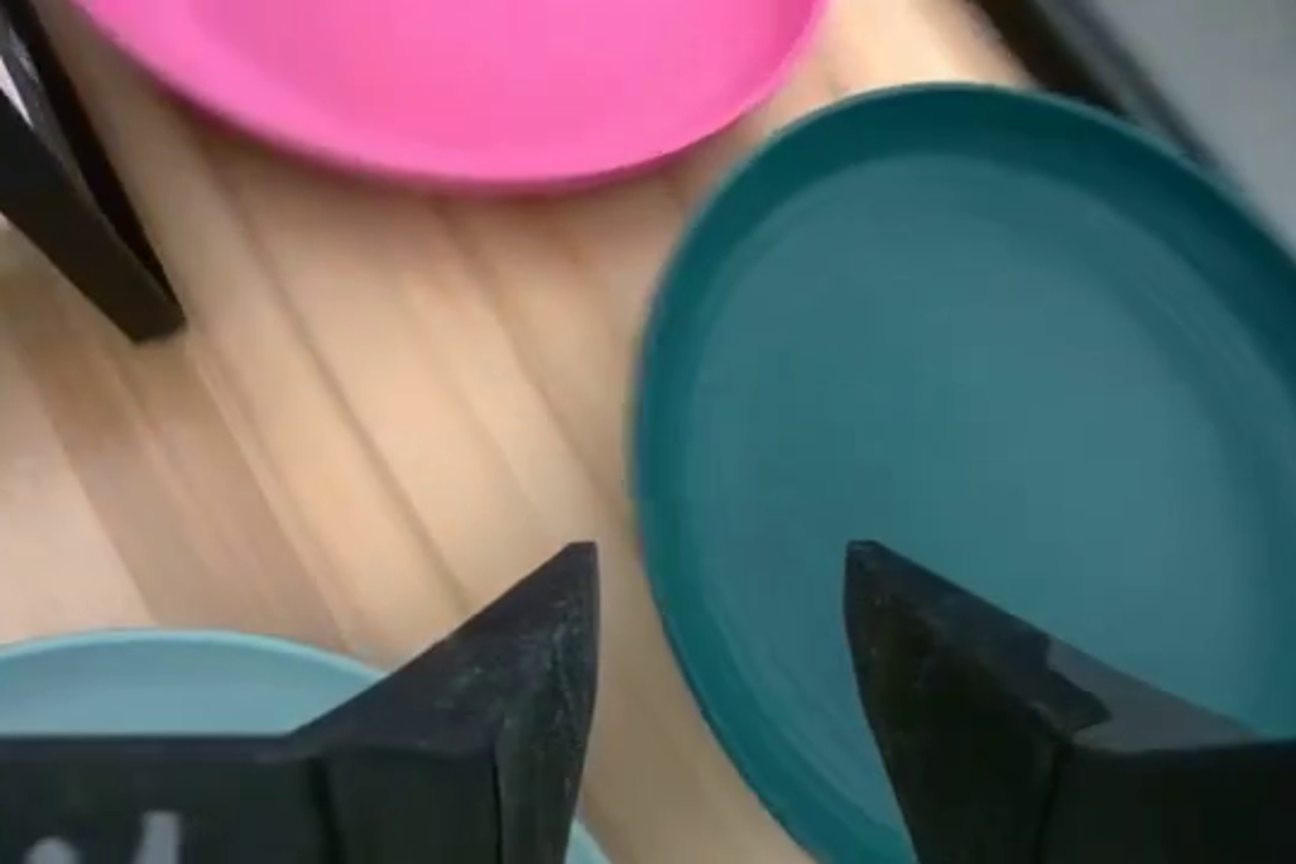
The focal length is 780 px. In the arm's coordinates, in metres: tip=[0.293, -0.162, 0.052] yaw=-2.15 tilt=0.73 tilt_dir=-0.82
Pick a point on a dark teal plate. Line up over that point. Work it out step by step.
Dark teal plate: pixel (1023, 409)
Spot straight below the gripper: (658, 613)
Offset right in the image ≈ 0.100 m
Offset up in the image ≈ 0.056 m
Image right, in the arm's axes = (cos(yaw), sin(yaw)) = (cos(-2.15), sin(-2.15)) = (-0.547, -0.837)
Image up, in the arm's axes = (-sin(yaw), cos(yaw)) = (0.837, -0.547)
Move = offset right × image right + offset up × image up = 0.100 × (-0.547, -0.837) + 0.056 × (0.837, -0.547) = (-0.008, -0.114) m
Goal = tip + move = (0.293, -0.162) + (-0.008, -0.114) = (0.285, -0.276) m
Length of the move = √((-0.008)² + (-0.114)²) = 0.114 m
Already lined up (within 0.02 m)? 0.114 ≥ 0.02, so no
